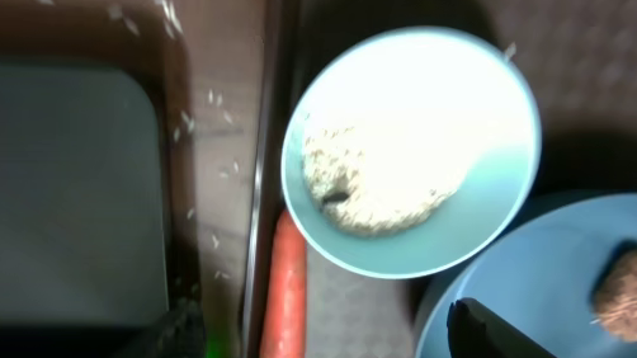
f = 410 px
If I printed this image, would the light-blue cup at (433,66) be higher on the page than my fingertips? yes
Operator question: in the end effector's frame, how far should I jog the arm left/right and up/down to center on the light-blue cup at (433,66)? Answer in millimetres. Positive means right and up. [50, 32]
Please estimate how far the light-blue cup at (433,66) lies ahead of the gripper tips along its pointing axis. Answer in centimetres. 12.7
